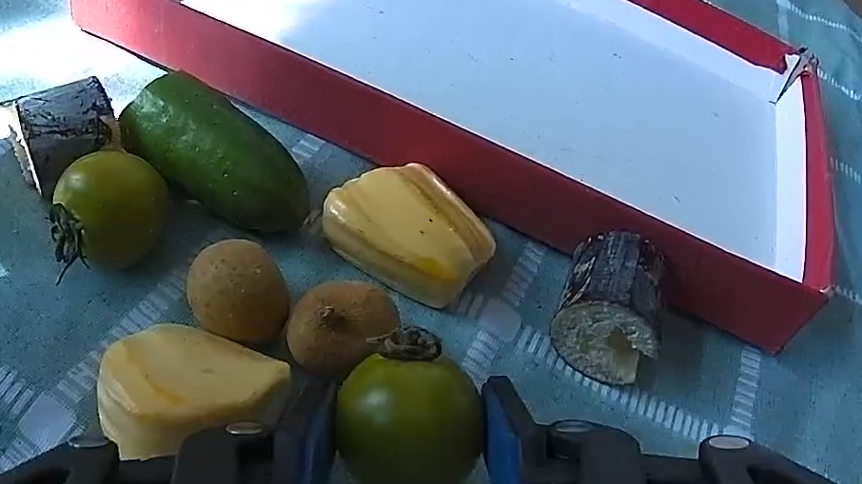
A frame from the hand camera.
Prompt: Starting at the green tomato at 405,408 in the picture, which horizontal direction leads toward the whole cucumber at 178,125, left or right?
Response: left

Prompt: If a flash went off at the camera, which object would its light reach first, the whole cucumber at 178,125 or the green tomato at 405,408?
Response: the green tomato

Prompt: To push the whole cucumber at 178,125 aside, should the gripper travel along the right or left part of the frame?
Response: left

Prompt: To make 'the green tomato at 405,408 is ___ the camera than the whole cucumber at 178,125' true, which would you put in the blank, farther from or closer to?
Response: closer to

